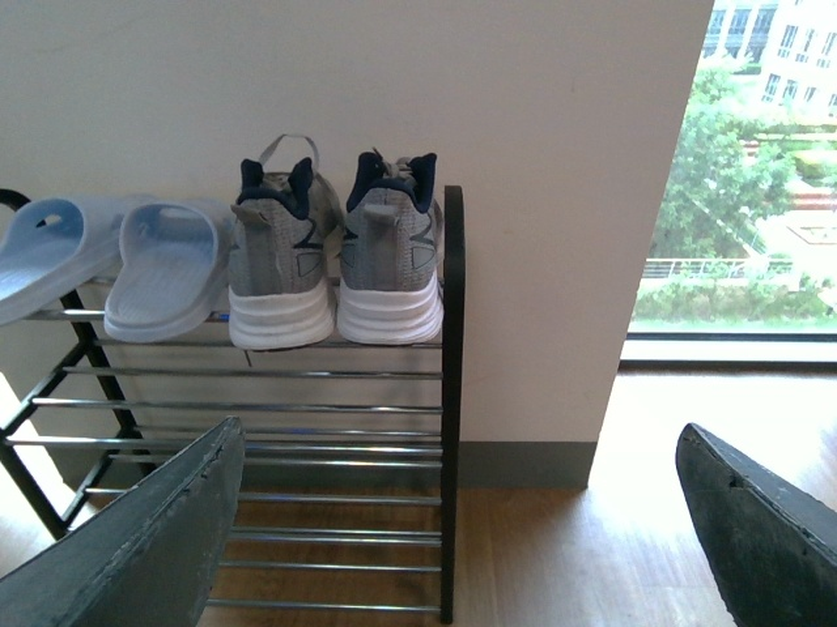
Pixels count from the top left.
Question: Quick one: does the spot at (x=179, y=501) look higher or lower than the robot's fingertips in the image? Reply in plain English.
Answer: The spot at (x=179, y=501) is lower in the image.

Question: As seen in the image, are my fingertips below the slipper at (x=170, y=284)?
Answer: Yes.

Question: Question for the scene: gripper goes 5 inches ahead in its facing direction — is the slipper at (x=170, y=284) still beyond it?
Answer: Yes

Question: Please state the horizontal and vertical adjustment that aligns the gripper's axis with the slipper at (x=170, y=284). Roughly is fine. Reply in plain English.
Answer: The sideways and vertical offset from the gripper's axis to the slipper at (x=170, y=284) is 8 inches left and 4 inches down.

